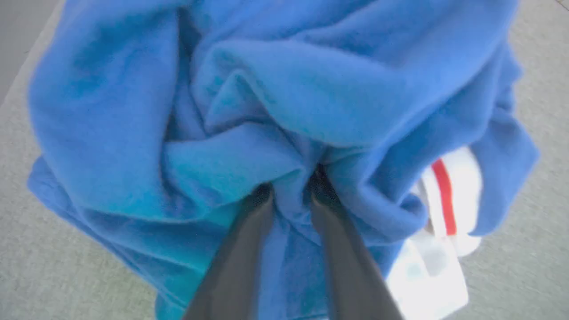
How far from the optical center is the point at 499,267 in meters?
0.109

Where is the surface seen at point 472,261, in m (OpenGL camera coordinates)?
(0.099, -0.058, -0.108)

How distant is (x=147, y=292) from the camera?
0.105m

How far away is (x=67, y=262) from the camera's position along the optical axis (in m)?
0.106

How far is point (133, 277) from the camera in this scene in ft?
0.347

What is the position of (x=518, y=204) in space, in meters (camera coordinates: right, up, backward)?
(0.128, -0.029, -0.111)

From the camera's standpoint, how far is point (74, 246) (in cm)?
10.7

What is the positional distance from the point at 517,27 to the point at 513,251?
0.132 meters

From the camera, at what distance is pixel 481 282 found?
108 mm

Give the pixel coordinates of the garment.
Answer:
(275, 89)

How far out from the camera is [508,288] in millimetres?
109

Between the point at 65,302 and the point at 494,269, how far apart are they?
0.229 meters

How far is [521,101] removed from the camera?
11.7cm

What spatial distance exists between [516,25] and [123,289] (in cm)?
26.8

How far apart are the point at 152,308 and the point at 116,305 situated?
0.064 feet
